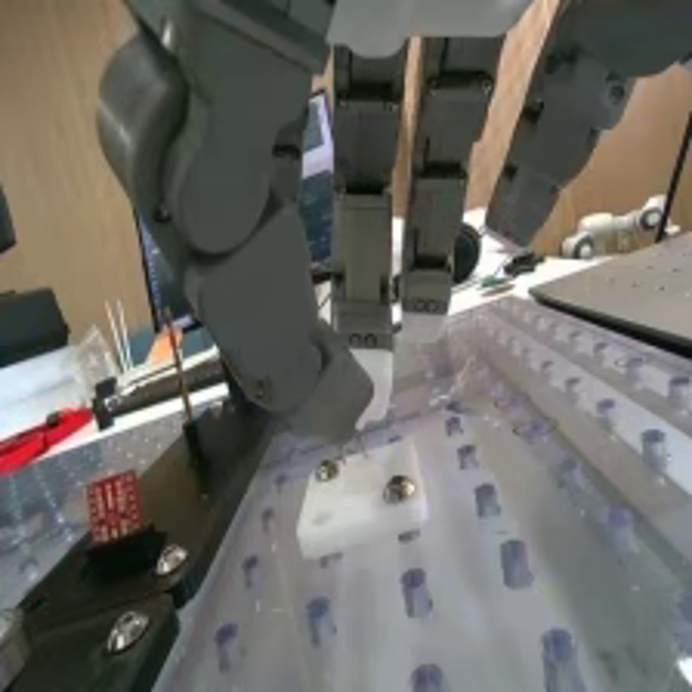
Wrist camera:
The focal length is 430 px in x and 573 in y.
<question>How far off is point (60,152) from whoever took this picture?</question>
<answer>107.4 inches</answer>
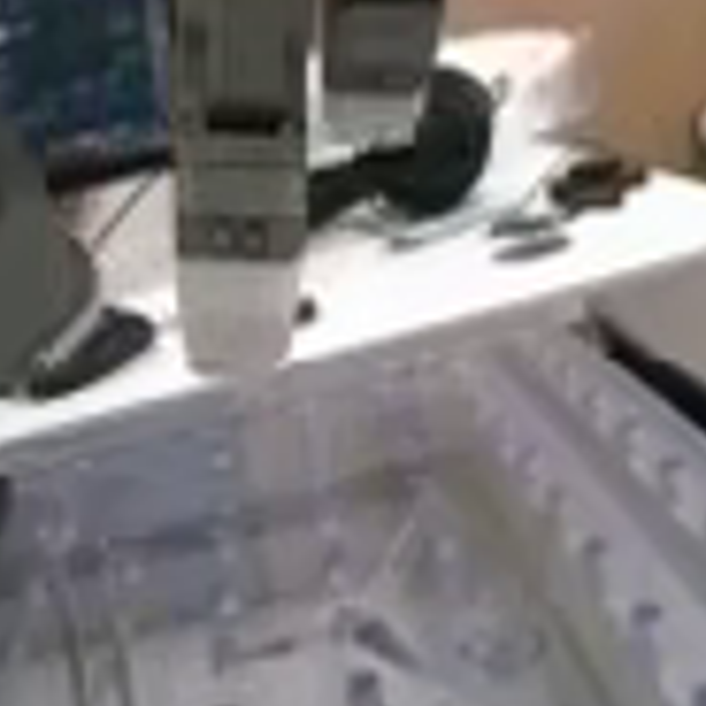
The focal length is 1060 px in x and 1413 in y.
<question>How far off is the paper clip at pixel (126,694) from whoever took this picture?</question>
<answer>8.0 inches</answer>
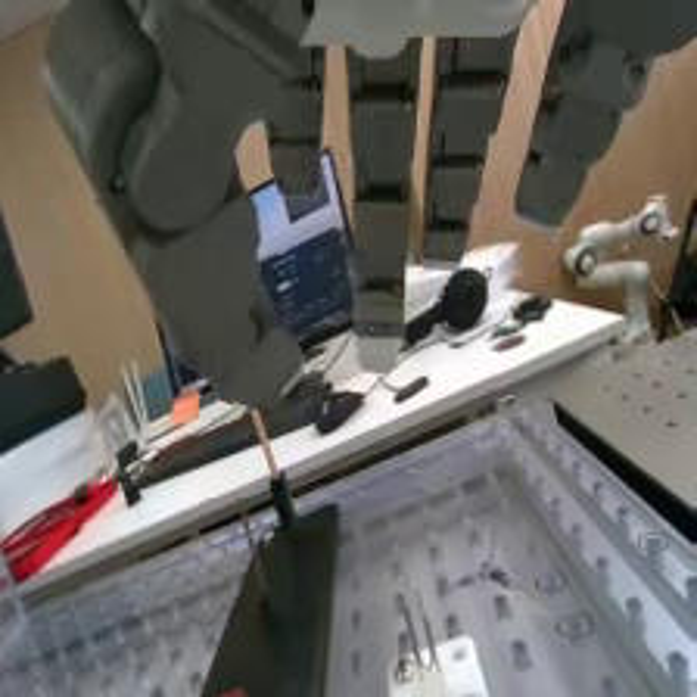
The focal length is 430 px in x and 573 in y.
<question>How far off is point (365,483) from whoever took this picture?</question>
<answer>14.4 inches</answer>
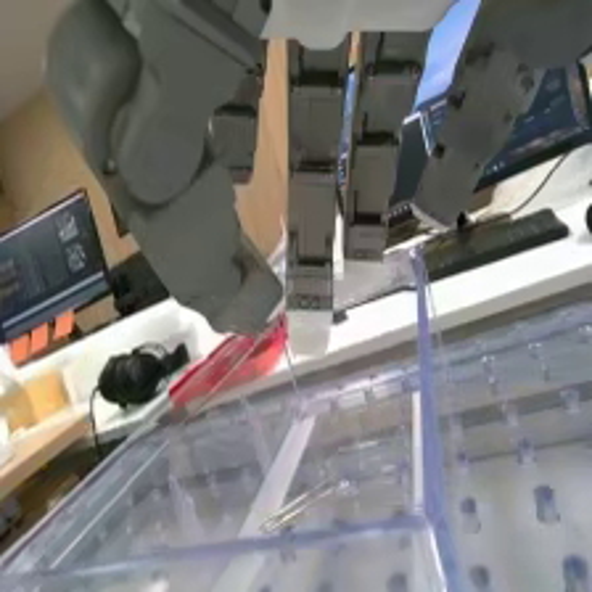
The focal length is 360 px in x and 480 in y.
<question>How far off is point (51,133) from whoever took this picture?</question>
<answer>136.0 inches</answer>
